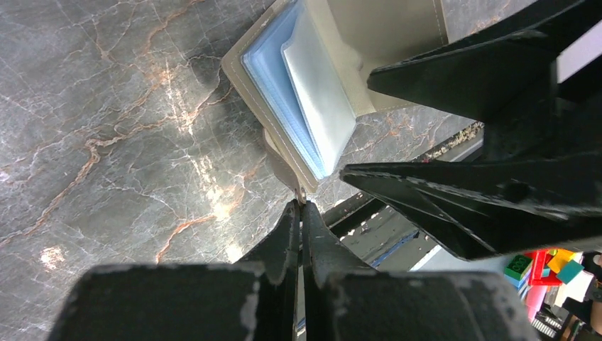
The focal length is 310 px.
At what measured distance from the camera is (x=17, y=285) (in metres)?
0.144

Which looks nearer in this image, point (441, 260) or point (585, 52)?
point (585, 52)

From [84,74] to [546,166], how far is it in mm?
191

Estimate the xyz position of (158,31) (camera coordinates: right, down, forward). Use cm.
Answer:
(-7.3, -6.9, 15.1)

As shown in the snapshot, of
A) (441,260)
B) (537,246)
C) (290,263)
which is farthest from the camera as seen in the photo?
(441,260)

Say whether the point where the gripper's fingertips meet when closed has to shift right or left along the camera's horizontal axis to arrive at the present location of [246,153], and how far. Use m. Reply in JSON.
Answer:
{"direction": "left", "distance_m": 0.037}

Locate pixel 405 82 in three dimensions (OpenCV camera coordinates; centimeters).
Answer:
(5.8, -5.3, 18.1)

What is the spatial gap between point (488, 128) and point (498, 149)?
22 millimetres

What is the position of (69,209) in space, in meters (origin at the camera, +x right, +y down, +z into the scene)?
(-0.115, 0.018, 0.148)

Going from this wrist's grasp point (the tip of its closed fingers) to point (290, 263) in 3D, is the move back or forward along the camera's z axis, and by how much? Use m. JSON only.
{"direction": "back", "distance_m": 0.070}

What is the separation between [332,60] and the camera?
209 millimetres

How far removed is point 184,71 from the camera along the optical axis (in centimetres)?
16.3

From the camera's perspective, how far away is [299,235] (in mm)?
103

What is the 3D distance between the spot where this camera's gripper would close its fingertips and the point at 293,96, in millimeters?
65

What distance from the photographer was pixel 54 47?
129 millimetres

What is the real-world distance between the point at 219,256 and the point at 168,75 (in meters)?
0.120

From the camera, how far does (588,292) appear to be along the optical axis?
1098mm

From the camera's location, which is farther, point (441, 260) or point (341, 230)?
point (441, 260)

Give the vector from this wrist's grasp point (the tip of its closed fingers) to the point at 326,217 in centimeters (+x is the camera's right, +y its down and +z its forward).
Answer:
(2.0, 2.2, 12.6)

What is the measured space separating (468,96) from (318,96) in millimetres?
87

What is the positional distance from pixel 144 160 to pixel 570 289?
144.2 cm

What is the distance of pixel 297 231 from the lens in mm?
107

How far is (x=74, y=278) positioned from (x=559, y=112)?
0.811 feet

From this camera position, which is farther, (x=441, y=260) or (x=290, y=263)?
(x=441, y=260)

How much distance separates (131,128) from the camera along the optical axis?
155 mm

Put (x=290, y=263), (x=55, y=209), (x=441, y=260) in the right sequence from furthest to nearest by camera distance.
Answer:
(x=441, y=260) > (x=55, y=209) > (x=290, y=263)

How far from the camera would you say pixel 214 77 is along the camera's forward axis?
174mm
